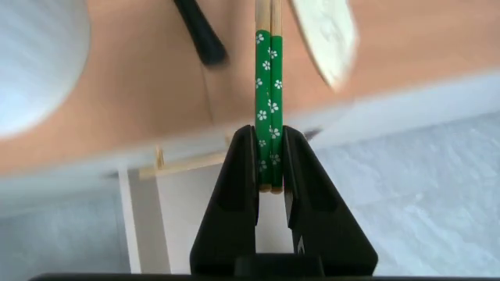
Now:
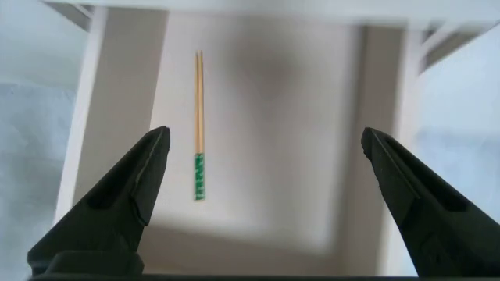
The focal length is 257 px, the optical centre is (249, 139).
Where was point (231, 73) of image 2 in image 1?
[212, 167]
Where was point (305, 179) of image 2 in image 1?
[281, 217]
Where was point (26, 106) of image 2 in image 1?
[32, 234]
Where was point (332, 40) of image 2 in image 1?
hidden
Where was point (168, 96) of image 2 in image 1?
[175, 196]
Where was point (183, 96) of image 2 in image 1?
[186, 192]
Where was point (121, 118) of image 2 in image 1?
[156, 225]
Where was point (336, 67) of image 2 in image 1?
hidden
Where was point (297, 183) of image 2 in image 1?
[277, 222]
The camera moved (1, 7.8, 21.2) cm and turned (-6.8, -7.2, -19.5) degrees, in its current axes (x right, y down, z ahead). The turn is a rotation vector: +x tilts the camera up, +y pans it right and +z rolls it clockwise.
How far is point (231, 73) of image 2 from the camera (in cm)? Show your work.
In image 1: (212, 167)
Lens distortion: small
With the camera's turn undone = (212, 167) rotated by (6.8, 7.2, 19.5) degrees = (242, 128)
Disparity in y = 128 − 73 = 55 px
Pixels from centre = 128 − 139 = -11 px
Depth = (focal length × move down − pixels from centre × move ahead) / disparity = (257 × 7.8 − (-11) × 21.2) / 55 = (2004.6 − (-233.2)) / 55 = 2237.8 / 55 = 40.7 cm
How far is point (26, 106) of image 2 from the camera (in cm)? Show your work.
In image 1: (32, 234)
Lens distortion: small
With the camera's turn undone = (32, 234) rotated by (6.8, 7.2, 19.5) degrees = (73, 131)
Disparity in x = 73 − 26 = 47 px
Pixels from centre = 73 − 249 = -176 px
Depth = (focal length × move right − pixels from centre × move ahead) / disparity = (257 × 1 − (-176) × 21.2) / 47 = (257 − (-3731.2)) / 47 = 3988.2 / 47 = 84.9 cm
